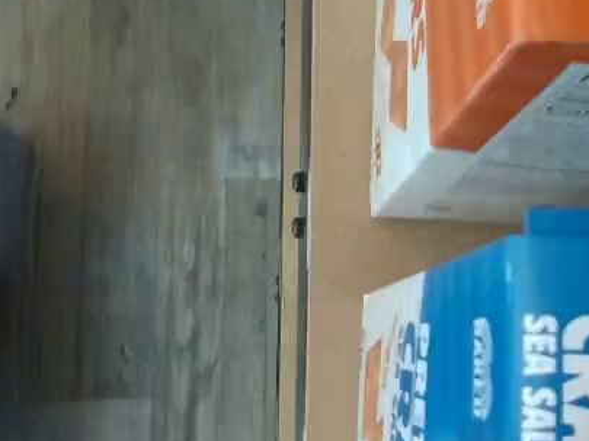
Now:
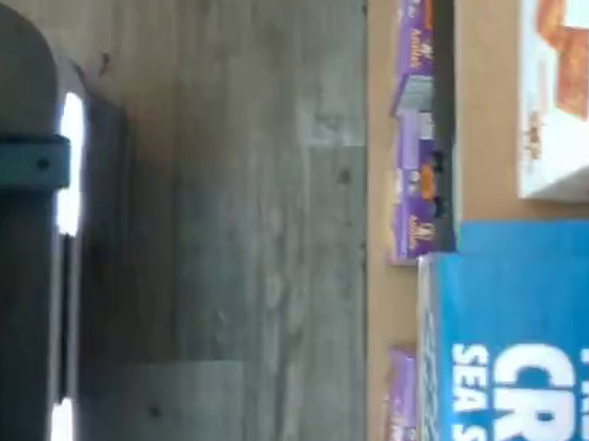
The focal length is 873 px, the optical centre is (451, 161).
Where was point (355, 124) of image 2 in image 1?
[272, 155]
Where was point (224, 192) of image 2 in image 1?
[135, 227]
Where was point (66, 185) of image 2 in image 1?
out of view
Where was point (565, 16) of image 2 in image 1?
[394, 31]
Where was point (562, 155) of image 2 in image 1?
[393, 169]
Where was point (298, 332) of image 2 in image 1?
[209, 369]
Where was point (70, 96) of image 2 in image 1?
out of view
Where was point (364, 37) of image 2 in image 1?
[283, 70]
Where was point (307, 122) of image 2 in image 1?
[223, 154]
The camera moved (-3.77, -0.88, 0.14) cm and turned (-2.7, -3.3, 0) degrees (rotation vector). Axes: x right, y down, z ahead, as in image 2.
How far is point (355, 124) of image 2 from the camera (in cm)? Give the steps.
In image 1: (272, 155)
Lens distortion: small
Without the rotation = (272, 155) rotated by (2.7, 3.3, 0) degrees = (324, 114)
Parallax in x = 324 - 355 = -31 px
Pixels from centre = 324 - 451 = -127 px
Depth = (focal length * move right - pixels from centre * move ahead) / parallax = (873 * (-3.77) - (-127) * 0.14) / (-31) = (-3291.21 - (-17.78)) / (-31) = -3273.43 / (-31) = 105.6 cm
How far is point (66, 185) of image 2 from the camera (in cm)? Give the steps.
In image 1: out of view, so can't triangulate
Depth by eye ~ 66.4 cm
